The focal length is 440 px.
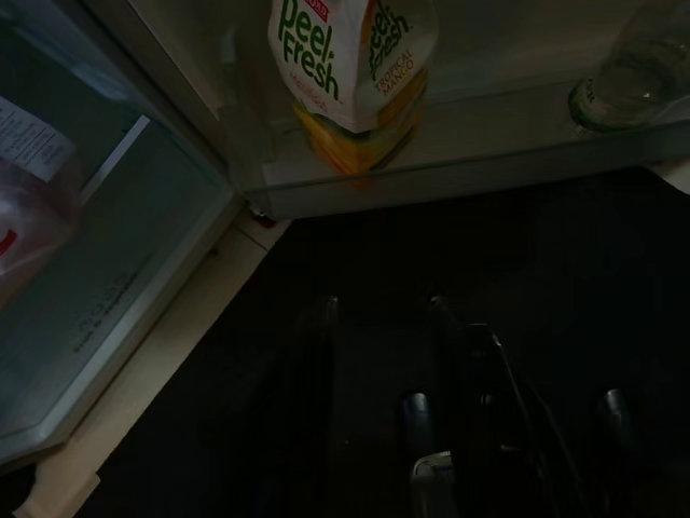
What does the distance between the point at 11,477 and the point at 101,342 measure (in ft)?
0.84

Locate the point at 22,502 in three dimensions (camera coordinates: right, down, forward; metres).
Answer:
(-0.478, 0.360, 0.638)

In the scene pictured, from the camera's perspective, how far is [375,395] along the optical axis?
646mm

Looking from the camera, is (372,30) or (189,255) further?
(189,255)

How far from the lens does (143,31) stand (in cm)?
21.9

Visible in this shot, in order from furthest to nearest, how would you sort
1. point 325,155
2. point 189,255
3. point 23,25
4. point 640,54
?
point 189,255 > point 23,25 > point 325,155 > point 640,54

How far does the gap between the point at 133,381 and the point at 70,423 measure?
94mm

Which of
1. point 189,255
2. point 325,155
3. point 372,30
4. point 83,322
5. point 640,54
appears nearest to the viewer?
point 372,30

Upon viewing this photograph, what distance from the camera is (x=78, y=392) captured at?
597 millimetres

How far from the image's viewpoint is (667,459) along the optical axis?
610mm

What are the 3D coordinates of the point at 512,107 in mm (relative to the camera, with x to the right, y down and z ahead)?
(131, -119, 347)

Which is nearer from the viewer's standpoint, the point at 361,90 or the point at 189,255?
the point at 361,90

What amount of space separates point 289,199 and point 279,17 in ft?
0.42

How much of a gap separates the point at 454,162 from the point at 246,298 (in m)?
0.46

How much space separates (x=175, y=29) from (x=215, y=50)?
0.05 meters

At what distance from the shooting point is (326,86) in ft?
0.72

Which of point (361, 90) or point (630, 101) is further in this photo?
point (630, 101)

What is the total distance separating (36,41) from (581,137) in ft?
1.73

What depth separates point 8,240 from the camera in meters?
0.34

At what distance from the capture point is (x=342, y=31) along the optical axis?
0.613ft

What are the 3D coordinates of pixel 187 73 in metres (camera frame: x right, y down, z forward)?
(-0.091, -0.103, 0.246)

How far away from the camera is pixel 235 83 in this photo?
0.28 metres

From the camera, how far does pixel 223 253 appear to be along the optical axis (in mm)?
694
